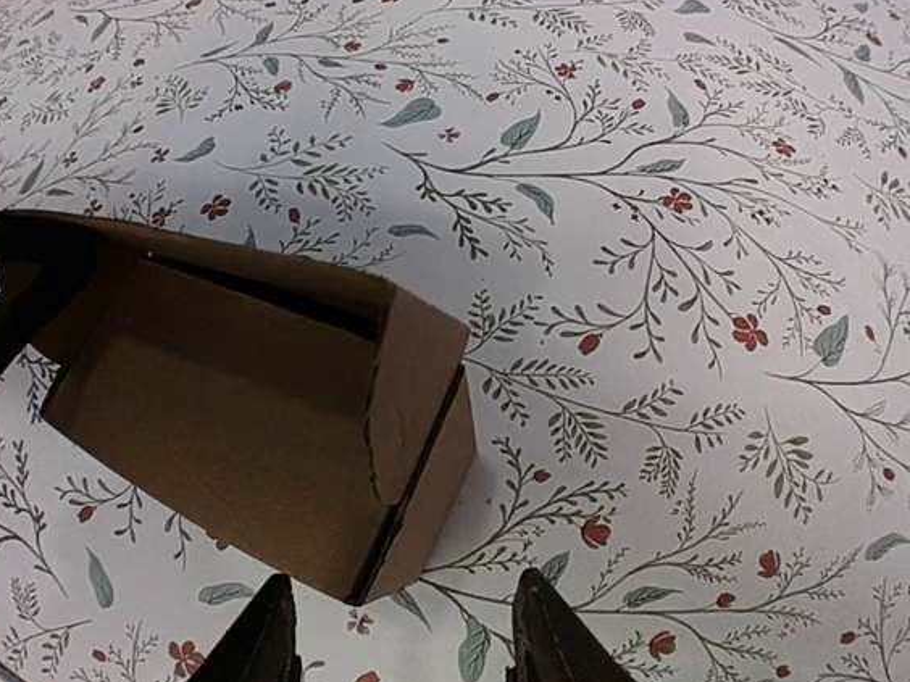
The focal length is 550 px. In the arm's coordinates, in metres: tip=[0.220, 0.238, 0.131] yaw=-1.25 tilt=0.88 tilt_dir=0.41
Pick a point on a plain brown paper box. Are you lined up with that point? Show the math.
Plain brown paper box: at (281, 397)
Where the gripper would land if lowered straight down: (433, 576)
Gap right in the picture ≈ -0.030 m
Gap up in the picture ≈ 0.045 m
Picture right, in the arm's axes = (cos(yaw), sin(yaw)) = (cos(-1.25), sin(-1.25)) = (0.315, -0.949)
Picture up, in the arm's axes = (-sin(yaw), cos(yaw)) = (0.949, 0.315)
Move = gap right * picture right + gap up * picture up = -0.030 * (0.315, -0.949) + 0.045 * (0.949, 0.315) = (0.033, 0.043) m
Target = tip + move = (0.220, 0.238) + (0.033, 0.043) = (0.253, 0.281) m
Distance to move = sqrt(0.033^2 + 0.043^2) = 0.054 m
Lined up (within 0.02 m)? 0.054 >= 0.02, so no
